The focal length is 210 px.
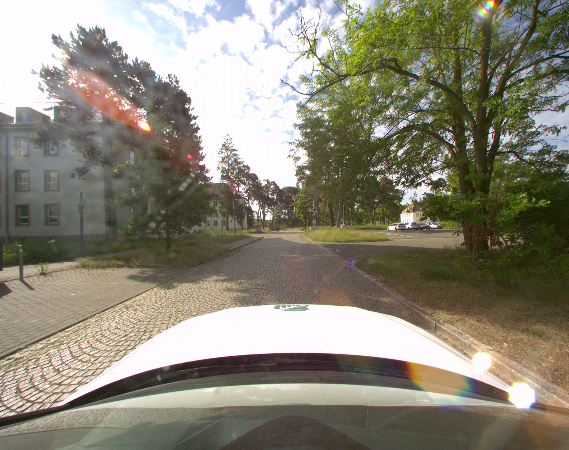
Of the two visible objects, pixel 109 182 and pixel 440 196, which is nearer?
pixel 440 196

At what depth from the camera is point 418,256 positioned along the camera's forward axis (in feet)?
24.9

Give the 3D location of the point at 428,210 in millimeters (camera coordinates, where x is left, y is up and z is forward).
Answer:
(-2556, 237, 3882)

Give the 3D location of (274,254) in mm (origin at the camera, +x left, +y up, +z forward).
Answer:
(708, -1590, 11213)

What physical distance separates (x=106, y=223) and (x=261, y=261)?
21.7m

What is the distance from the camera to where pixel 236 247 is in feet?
51.0

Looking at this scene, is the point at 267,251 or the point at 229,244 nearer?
the point at 267,251

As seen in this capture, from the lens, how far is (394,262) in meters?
6.98

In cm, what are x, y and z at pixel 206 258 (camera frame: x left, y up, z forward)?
(385, -159, 998)

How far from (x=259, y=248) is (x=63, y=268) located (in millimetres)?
9243

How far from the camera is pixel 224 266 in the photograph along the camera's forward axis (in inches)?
332

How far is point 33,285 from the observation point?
20.6 ft

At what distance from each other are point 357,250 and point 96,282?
11.5 metres

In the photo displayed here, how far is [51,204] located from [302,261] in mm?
27894

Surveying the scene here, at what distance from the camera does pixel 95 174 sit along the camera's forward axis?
21592 millimetres

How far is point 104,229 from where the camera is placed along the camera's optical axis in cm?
2168

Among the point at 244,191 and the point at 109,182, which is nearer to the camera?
the point at 109,182

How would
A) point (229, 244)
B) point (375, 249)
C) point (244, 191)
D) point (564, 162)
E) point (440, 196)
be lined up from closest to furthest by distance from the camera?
point (440, 196) < point (564, 162) < point (375, 249) < point (229, 244) < point (244, 191)

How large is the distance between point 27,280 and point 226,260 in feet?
20.7

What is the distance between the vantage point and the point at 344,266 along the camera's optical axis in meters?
7.98

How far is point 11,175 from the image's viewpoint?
71.2 feet

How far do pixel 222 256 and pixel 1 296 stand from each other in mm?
7681

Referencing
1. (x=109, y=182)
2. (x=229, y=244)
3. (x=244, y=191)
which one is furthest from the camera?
(x=244, y=191)
